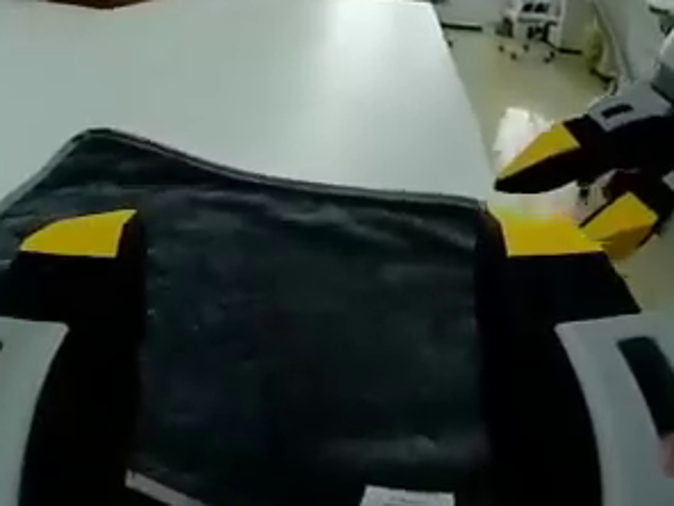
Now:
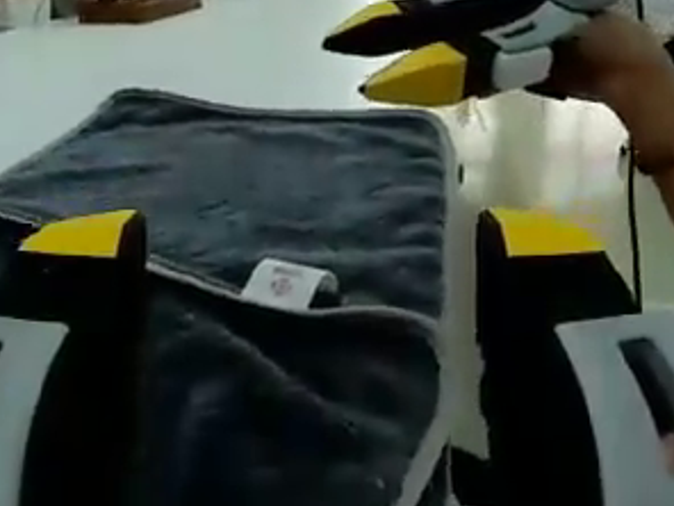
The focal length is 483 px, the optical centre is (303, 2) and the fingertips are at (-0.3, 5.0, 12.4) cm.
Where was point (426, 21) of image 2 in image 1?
[595, 150]
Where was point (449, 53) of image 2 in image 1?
[641, 209]
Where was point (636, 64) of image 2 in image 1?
out of view
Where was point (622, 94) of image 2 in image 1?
out of view
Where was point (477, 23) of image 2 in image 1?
[642, 155]
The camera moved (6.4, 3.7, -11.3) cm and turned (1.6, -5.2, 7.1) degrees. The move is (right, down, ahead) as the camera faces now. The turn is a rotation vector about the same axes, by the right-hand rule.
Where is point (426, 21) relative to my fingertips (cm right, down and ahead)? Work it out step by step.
In image 1: (595, 150)
Lens distortion: too large to triangulate
Depth by eye ~ 26.9 cm
Right of the camera ~ 7.0 cm
Down from the camera ~ 1.1 cm
Offset = (right, down, depth) - fingertips = (7.0, 1.1, 26.9) - (-0.3, 5.0, 12.4) = (7.3, -3.9, 14.5) cm
Would the fingertips close on that exact spot? no
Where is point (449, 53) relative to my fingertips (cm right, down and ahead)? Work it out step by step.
In image 1: (641, 209)
Lens distortion: too large to triangulate
Depth by eye ~ 22.0 cm
Right of the camera ~ 6.9 cm
Down from the camera ~ 2.4 cm
Offset = (right, down, depth) - fingertips = (6.9, 2.4, 22.0) - (-0.3, 5.0, 12.4) = (7.2, -2.6, 9.6) cm
Would the fingertips close on that exact spot? no
